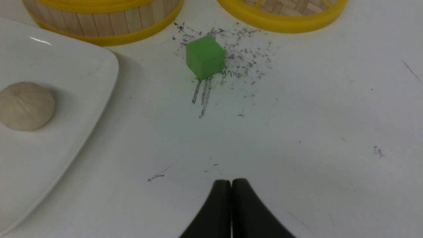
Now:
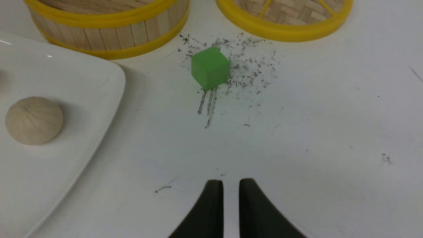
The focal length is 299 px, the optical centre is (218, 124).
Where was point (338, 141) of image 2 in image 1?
[331, 133]
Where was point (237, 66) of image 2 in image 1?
[232, 56]
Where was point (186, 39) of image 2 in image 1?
[181, 28]
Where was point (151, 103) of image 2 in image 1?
[144, 91]
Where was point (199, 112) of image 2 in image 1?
[193, 101]
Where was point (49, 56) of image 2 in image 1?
[40, 41]
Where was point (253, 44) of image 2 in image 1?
[249, 34]
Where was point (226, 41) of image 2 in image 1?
[221, 30]
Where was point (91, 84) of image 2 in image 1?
[83, 71]
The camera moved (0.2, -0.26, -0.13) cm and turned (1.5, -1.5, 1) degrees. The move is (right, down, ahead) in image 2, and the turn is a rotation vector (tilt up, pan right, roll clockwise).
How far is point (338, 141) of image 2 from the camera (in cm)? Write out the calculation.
Match in image 1: (331, 133)
Lens distortion: small
Corrected for the turn = (331, 133) rotated by (-1.5, 1.5, -1) degrees = (340, 139)
Shift in x = 340 - 338 = 2 px, too small to triangulate
Estimated depth ≈ 34.2 cm
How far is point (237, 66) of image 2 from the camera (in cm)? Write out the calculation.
Match in image 1: (232, 56)
Lens distortion: small
Corrected for the turn = (232, 56) rotated by (-1.5, 1.5, -1) degrees = (239, 64)
Shift in x = 239 - 237 = 2 px, too small to triangulate
Estimated depth ≈ 39.8 cm
